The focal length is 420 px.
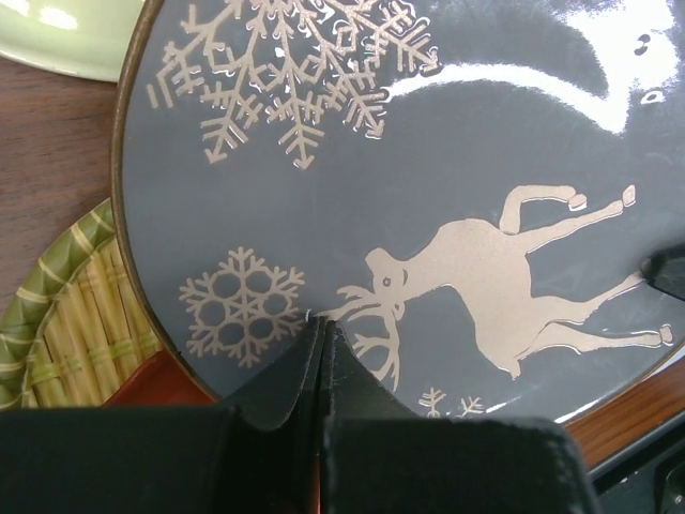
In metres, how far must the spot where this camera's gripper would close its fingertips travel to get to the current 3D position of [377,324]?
0.018

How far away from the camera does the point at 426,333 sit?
0.507 ft

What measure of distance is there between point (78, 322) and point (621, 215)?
0.192 metres

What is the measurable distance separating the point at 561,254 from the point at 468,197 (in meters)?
0.048

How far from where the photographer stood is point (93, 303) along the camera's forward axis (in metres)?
0.128

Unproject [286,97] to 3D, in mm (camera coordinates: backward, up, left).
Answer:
(-113, 44, 17)

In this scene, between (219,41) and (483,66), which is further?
(483,66)

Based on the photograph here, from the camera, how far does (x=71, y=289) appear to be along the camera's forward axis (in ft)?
0.403

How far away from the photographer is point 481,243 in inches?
5.88

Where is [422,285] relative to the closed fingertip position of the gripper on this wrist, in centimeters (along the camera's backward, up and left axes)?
(0.0, 1.6, -3.4)

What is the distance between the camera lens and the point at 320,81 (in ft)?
0.376

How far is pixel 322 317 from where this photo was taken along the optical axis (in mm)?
140

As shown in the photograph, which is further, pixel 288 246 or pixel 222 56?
pixel 288 246

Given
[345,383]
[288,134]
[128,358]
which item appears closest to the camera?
[345,383]

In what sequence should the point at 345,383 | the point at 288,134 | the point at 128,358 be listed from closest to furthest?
the point at 345,383 → the point at 288,134 → the point at 128,358

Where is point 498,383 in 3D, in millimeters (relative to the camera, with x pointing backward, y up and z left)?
(-170, -50, -61)

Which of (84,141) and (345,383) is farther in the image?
(84,141)

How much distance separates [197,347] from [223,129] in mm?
63

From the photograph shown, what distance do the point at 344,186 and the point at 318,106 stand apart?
2.4 centimetres

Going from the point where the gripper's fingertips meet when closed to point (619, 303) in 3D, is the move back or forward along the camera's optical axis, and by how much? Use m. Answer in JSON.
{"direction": "forward", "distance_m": 0.022}

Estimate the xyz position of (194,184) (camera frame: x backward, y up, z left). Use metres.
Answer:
(-0.111, 0.020, 0.041)

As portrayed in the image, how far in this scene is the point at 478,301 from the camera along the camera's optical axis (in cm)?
15.7

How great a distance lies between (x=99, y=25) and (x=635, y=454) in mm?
470

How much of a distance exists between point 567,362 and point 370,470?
173 mm

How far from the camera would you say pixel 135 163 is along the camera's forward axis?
0.104m

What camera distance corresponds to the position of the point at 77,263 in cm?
12.0

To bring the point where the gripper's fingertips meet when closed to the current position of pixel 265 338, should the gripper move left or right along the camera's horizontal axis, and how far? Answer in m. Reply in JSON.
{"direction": "left", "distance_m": 0.018}
